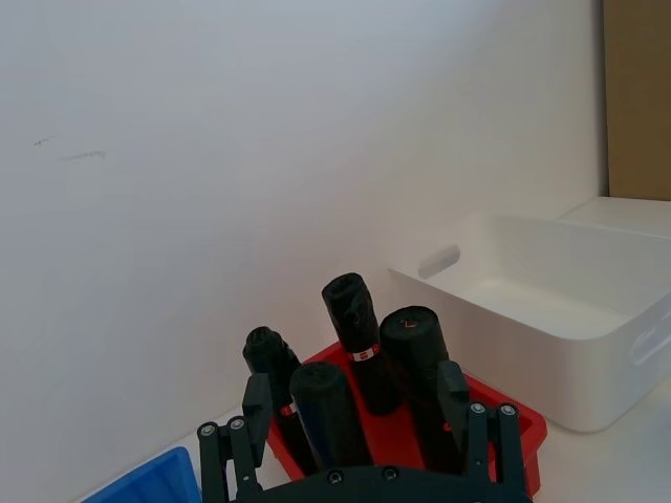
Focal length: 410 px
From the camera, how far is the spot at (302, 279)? 554 mm
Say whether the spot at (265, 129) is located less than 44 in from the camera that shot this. yes
